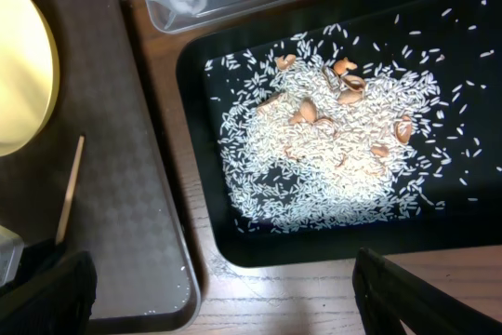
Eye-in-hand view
The gripper's remaining advance to be level with the black tray @ column 476, row 223 is 12 centimeters.
The left/right gap between the gripper fingers and the black tray @ column 476, row 223 measures 20 centimeters to the right.
